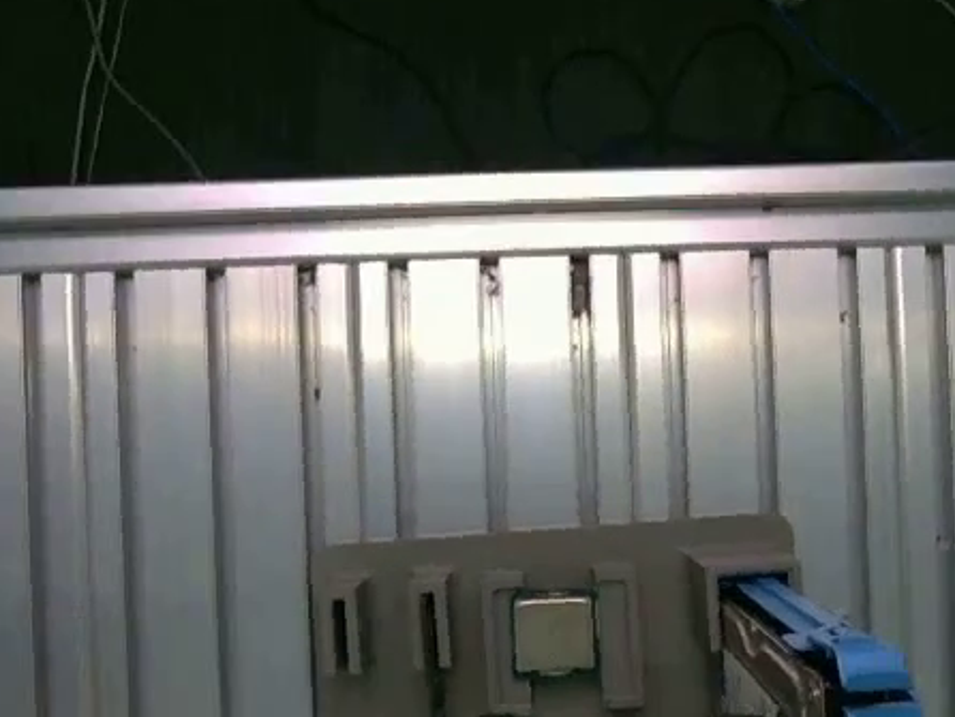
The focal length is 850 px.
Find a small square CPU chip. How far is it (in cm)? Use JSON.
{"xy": [555, 634], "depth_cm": 35.2}
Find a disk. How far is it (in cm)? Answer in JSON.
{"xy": [823, 696], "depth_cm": 22.0}
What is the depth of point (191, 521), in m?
0.368
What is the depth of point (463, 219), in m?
0.381
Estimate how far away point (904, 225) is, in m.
0.379
